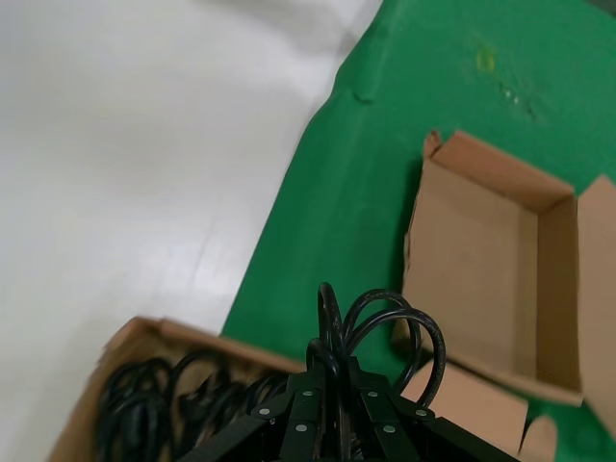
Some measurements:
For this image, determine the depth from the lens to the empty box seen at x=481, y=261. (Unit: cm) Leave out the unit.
44.6
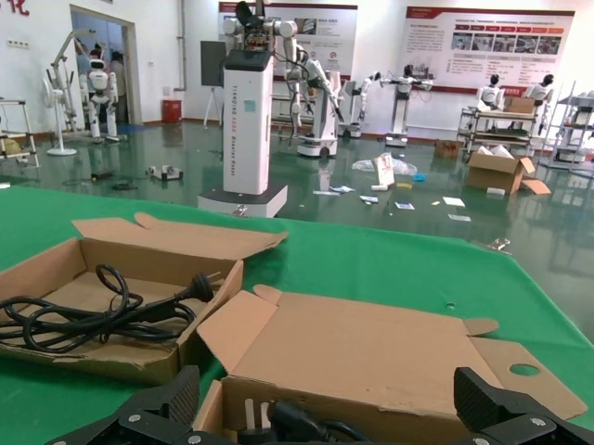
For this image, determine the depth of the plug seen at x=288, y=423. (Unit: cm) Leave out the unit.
25.7
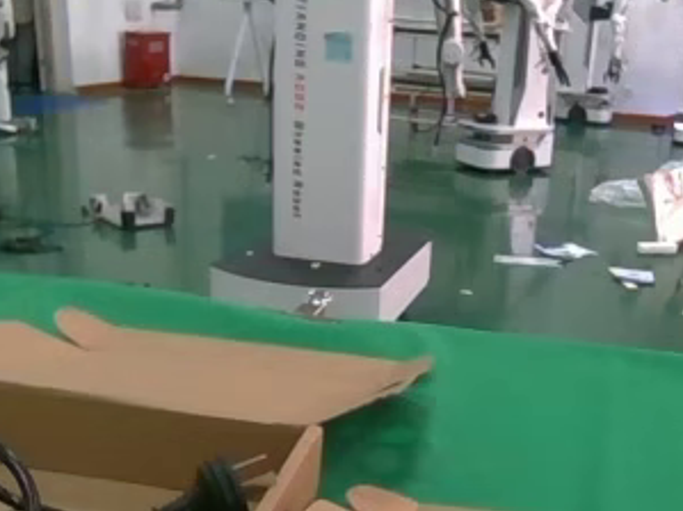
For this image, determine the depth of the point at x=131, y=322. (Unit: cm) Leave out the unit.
78.5
